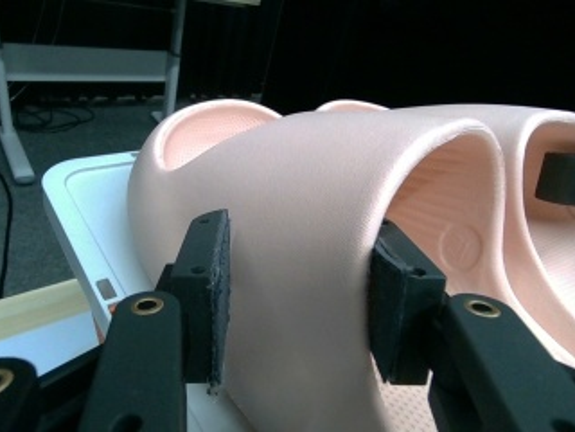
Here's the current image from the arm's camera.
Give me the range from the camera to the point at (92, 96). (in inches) Close to 79.1 inches.
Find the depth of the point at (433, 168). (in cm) Looks like 12.8 centimetres.
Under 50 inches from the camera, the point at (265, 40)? no
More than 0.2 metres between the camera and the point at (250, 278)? no
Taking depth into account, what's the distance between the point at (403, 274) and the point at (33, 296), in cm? About 36.3 centimetres apart.
